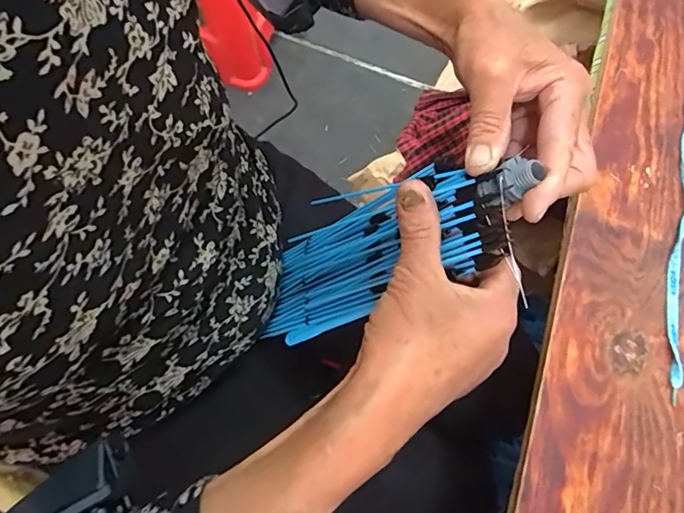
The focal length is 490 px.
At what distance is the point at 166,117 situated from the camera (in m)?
0.257

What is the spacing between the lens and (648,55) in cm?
40.1

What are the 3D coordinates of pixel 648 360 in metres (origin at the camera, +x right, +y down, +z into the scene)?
(0.222, 0.075, 0.333)

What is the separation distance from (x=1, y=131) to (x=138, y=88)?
65 mm

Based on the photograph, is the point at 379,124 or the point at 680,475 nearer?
the point at 680,475

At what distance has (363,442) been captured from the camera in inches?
8.79

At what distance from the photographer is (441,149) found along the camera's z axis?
76.7 cm

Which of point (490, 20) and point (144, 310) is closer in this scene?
point (490, 20)

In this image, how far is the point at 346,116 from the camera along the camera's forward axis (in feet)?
4.061

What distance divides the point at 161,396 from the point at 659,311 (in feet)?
1.279

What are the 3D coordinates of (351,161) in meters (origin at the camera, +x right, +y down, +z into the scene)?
(0.030, -0.240, 1.203)

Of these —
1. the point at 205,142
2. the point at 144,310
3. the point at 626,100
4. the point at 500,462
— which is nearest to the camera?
the point at 205,142

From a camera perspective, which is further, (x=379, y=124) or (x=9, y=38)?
(x=379, y=124)

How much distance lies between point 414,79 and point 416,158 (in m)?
0.555

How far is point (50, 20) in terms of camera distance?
0.595 ft

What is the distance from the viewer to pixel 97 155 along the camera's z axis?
22.7cm

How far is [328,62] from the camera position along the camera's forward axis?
1.268m

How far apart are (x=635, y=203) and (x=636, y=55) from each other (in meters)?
0.153

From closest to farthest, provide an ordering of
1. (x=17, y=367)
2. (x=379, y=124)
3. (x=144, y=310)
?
(x=17, y=367) → (x=144, y=310) → (x=379, y=124)

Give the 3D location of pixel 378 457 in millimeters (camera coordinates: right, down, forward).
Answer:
(18, 86, 227)

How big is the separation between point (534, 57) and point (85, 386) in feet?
1.144

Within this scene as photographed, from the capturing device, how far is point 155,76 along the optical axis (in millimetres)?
243

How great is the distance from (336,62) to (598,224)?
1063 millimetres
